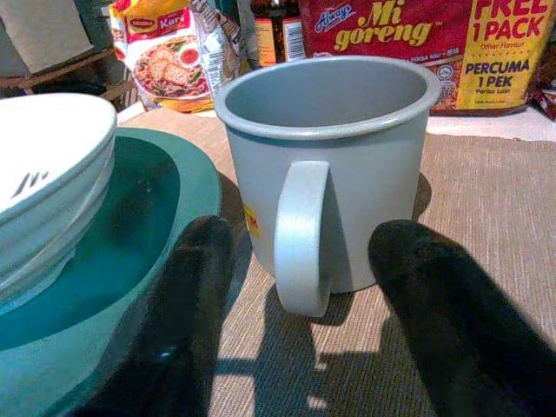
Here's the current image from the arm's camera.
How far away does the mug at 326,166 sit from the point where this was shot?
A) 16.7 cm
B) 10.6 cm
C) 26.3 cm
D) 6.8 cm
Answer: B
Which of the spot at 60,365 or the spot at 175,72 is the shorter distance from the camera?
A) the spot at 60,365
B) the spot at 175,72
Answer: A
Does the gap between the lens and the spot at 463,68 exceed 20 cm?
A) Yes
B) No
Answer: A
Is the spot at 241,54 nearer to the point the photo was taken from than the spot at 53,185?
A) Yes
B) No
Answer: B
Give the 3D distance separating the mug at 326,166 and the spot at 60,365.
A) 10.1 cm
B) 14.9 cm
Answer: A
